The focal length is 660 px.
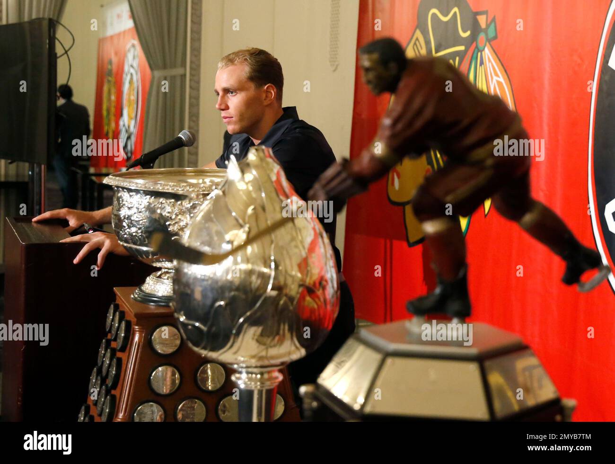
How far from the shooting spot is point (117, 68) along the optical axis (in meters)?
6.33

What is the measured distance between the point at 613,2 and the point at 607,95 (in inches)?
9.6

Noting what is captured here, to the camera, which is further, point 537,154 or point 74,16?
point 74,16

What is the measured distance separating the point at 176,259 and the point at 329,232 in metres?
0.88

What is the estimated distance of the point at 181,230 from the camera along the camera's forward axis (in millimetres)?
1168

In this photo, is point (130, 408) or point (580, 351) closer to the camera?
point (130, 408)

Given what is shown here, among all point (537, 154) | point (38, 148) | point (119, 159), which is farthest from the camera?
point (119, 159)

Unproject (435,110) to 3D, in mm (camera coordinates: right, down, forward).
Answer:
(107, -101, 546)

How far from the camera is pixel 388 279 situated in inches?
130

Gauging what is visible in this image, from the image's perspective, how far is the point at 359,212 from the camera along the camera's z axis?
3.62 metres

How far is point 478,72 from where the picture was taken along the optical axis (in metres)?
2.44

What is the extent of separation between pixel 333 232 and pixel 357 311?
6.68ft

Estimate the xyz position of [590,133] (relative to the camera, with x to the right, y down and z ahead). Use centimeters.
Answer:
(80, -28, 187)

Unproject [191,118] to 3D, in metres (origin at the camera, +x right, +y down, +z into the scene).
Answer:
(-0.86, -0.85, 4.91)

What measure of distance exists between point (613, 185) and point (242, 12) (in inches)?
135

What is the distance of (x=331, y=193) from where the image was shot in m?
0.57

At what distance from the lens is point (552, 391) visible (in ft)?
2.07

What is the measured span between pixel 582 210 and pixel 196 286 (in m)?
1.49

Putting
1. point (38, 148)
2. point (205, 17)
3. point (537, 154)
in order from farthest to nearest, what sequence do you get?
point (205, 17) > point (38, 148) > point (537, 154)

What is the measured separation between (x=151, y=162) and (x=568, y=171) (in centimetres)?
122

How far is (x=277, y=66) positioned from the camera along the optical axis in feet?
5.84

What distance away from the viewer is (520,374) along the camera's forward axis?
613mm

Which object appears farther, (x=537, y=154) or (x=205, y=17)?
(x=205, y=17)
